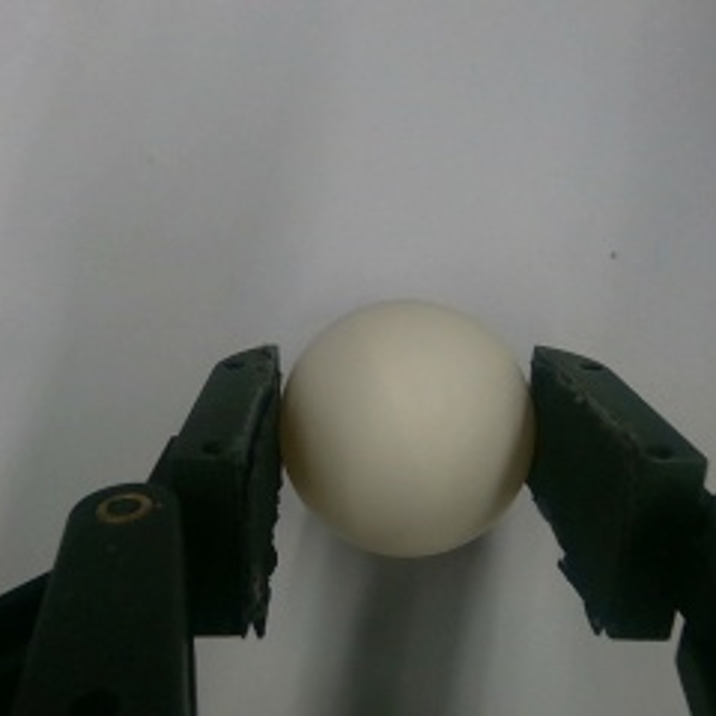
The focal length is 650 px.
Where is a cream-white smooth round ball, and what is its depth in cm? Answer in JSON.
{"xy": [407, 410], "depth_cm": 7.8}
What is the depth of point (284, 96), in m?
0.150
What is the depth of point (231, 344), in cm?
13.7
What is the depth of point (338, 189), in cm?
14.3
